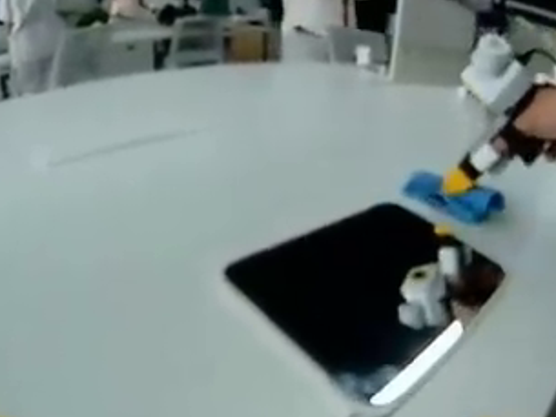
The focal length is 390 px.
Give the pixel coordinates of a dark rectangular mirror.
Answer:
[363, 299]

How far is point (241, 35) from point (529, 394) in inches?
172.96

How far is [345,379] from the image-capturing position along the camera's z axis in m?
0.215

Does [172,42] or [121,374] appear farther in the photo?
[172,42]

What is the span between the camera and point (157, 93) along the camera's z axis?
85.0 centimetres

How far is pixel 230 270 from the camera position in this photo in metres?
0.298

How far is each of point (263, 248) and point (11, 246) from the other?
240 millimetres

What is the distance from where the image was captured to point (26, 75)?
1962 mm

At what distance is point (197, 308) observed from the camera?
0.866ft

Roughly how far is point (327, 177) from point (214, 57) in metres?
3.133

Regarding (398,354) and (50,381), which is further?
(398,354)

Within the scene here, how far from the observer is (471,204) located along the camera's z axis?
0.417m

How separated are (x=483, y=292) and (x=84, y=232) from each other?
1.216 feet

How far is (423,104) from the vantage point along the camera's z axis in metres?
1.015

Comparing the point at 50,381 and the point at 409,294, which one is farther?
the point at 409,294

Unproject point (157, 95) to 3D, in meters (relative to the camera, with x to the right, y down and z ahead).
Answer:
(-0.265, -0.262, 0.825)

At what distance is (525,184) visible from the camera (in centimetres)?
58.2

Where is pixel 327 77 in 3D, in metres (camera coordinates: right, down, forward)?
(0.166, -0.427, 1.207)
